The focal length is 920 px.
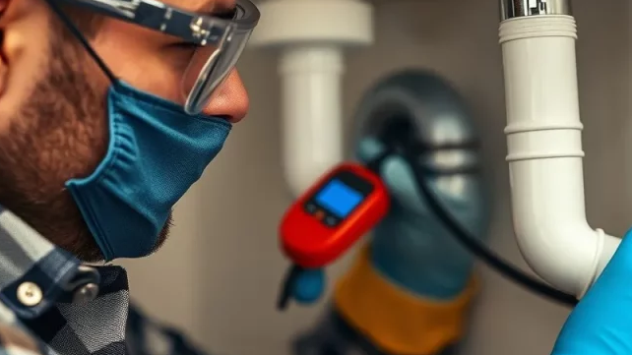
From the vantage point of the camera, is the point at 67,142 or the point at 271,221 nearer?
the point at 67,142

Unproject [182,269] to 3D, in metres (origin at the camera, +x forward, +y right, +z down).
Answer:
(1.19, -0.17, 0.12)

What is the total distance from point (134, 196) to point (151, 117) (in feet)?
0.18

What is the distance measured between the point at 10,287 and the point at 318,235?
1.14ft

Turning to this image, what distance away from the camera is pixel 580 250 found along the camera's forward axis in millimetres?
699

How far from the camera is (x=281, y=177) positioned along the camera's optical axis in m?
1.10

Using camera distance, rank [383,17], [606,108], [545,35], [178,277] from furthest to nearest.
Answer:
[178,277] > [383,17] > [606,108] > [545,35]

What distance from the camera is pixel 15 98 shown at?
22.7 inches

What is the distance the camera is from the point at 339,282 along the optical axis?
101 centimetres

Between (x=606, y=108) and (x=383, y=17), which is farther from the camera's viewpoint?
(x=383, y=17)

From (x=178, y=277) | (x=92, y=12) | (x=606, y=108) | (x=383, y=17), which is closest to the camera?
(x=92, y=12)

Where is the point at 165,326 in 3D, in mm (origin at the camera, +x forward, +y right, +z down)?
(1029, -163, 163)

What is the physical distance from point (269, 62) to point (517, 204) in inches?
18.3

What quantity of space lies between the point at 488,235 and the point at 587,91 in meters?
0.18

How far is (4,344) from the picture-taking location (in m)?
0.47

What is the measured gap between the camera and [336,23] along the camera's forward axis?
842mm

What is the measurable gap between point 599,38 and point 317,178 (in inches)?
11.8

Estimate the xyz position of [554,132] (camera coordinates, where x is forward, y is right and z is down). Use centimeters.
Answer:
(69, 18, -3)

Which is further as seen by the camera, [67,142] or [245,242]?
[245,242]

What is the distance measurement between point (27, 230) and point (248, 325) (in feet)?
1.98

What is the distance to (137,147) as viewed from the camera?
608 mm

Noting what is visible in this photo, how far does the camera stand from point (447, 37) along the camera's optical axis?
944mm

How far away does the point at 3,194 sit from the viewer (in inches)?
23.4
